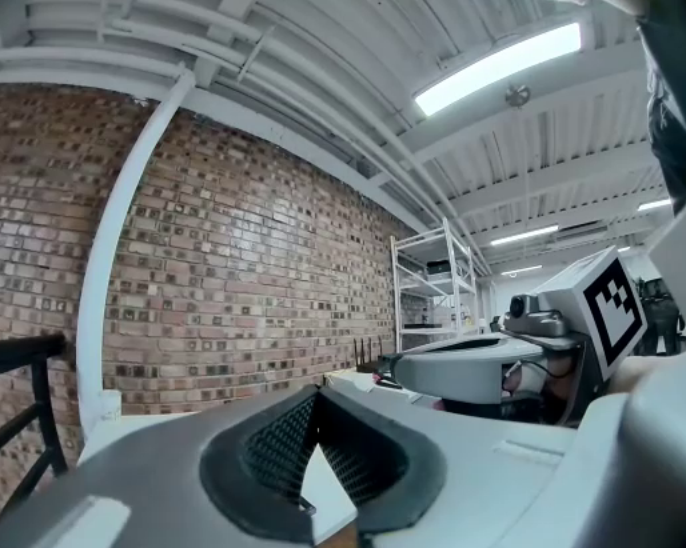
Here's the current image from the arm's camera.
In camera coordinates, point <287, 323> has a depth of 1.13 m.
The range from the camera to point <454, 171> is 2.81 m.
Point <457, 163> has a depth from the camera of 2.64 m.
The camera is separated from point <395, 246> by 2.25 m.
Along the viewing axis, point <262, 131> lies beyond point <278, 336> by 0.19 m.
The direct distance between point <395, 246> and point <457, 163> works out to 1.76 m.
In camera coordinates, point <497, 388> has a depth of 0.09 m.
